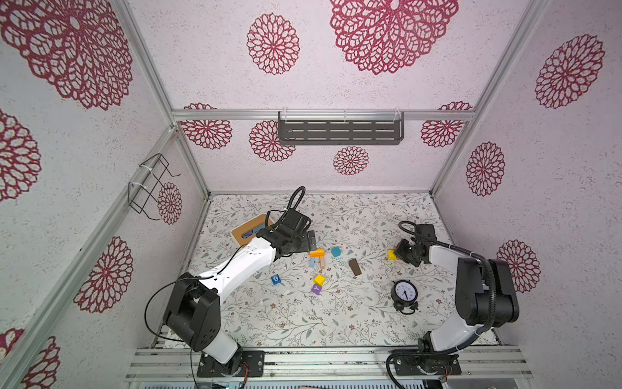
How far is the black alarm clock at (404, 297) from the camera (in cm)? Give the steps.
Edge pixels: (391, 298), (416, 296)
Real size: about 9.0 cm
Apparent size = sqrt((416 - 391)^2 + (298 - 296)^2) = 25 px
Focal length: about 240 px
Depth = focal length * real size / apparent size = 240 * 9.0 / 25 = 86.4 cm
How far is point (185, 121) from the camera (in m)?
0.98
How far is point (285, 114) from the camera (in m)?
0.94
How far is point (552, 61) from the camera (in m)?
0.68
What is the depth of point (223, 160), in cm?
112.7
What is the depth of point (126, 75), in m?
0.74
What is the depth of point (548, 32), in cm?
68.7
